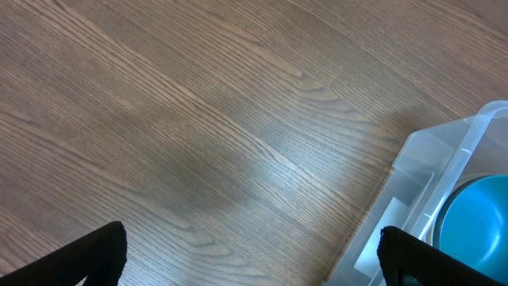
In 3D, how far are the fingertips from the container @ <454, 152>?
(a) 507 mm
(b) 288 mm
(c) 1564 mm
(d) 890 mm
b
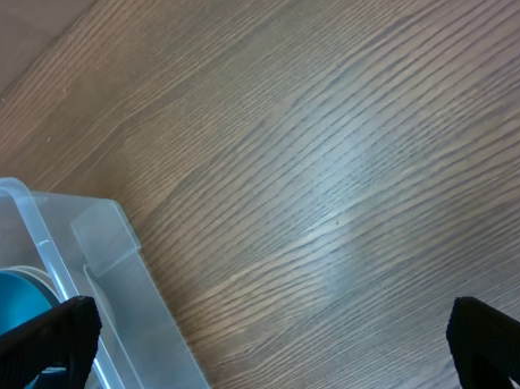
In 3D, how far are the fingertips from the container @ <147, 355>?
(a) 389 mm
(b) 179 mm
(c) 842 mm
a
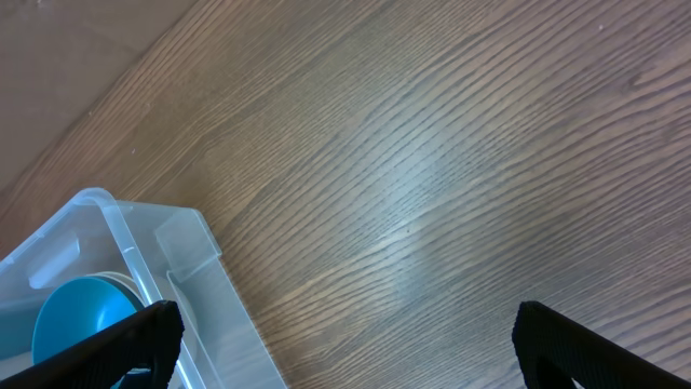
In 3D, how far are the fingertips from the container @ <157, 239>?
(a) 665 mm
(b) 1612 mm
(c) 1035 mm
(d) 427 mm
d
